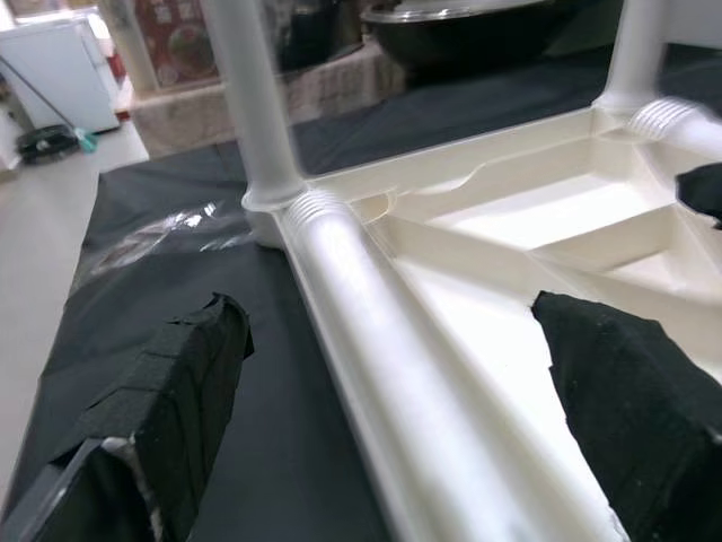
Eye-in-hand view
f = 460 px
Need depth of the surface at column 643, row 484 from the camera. 6.9 cm.
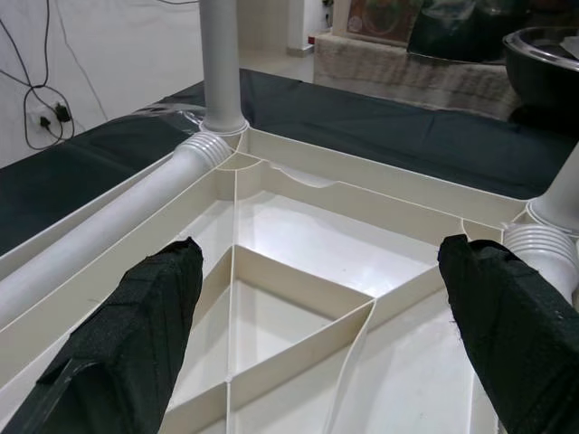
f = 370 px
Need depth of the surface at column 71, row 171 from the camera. 37.2 cm.
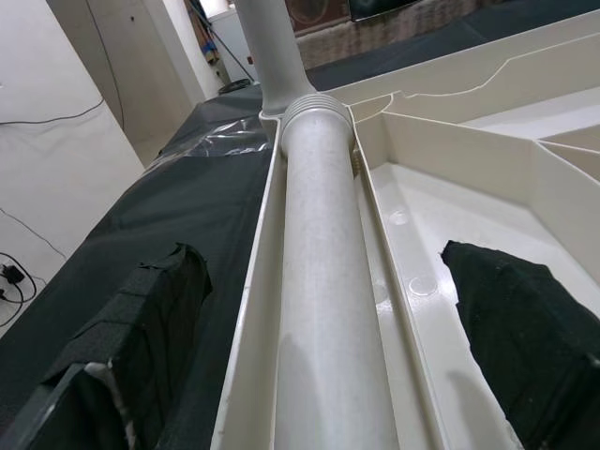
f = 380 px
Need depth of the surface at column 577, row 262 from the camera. 15.0 cm.
